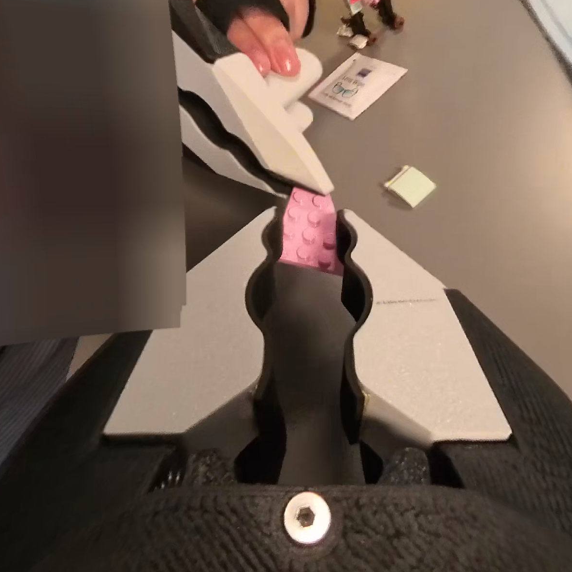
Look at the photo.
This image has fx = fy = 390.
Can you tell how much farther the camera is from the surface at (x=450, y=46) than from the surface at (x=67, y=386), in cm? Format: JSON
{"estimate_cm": 15.6}
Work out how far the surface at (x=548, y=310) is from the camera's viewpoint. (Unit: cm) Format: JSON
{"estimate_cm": 14.2}
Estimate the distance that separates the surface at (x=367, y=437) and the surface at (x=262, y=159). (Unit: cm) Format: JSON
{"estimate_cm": 11.2}
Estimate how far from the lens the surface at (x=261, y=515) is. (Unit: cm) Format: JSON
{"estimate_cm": 5.4}
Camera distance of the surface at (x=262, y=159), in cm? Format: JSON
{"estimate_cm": 15.2}
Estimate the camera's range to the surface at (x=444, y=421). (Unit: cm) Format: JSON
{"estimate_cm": 6.7}
